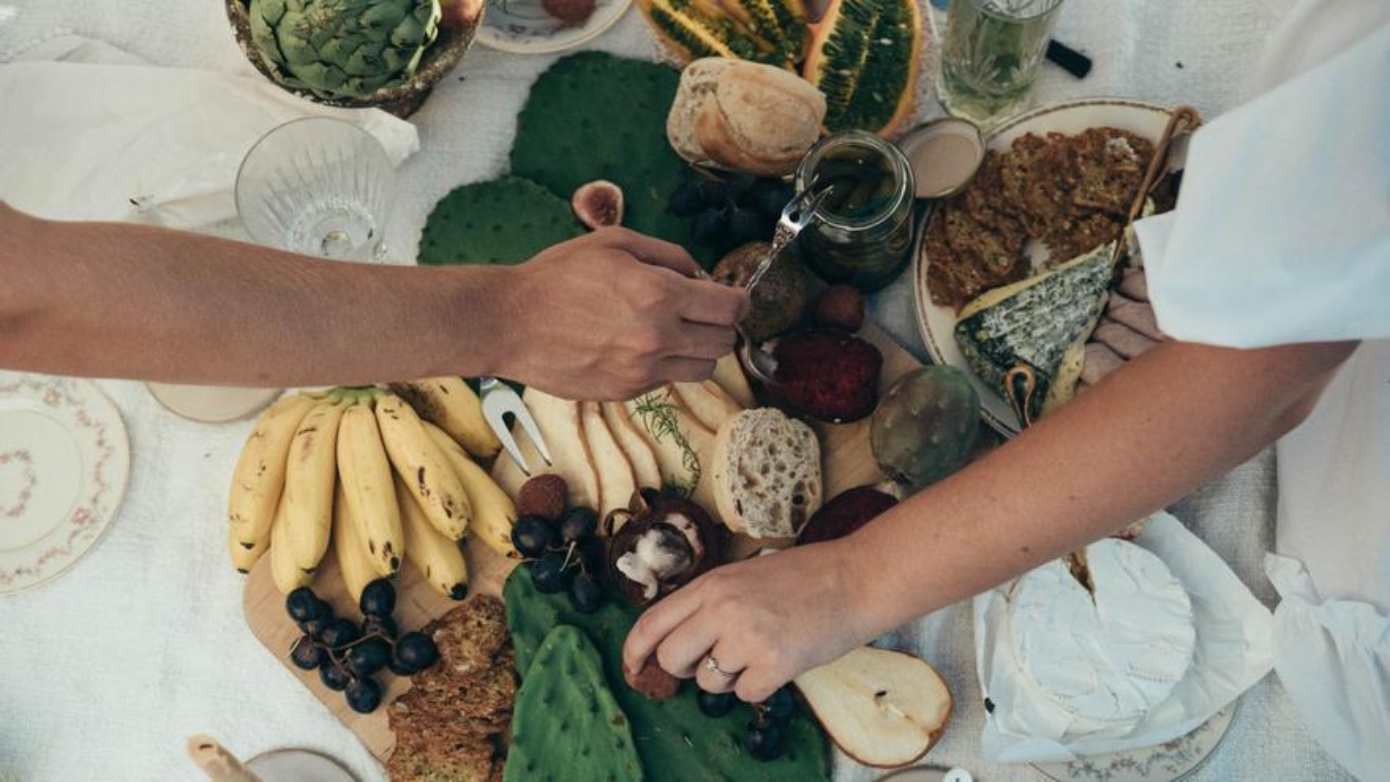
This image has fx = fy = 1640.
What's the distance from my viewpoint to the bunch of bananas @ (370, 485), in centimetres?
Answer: 95.2 cm
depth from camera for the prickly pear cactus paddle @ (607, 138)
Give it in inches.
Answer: 40.0 in
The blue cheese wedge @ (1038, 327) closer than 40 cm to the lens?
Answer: no
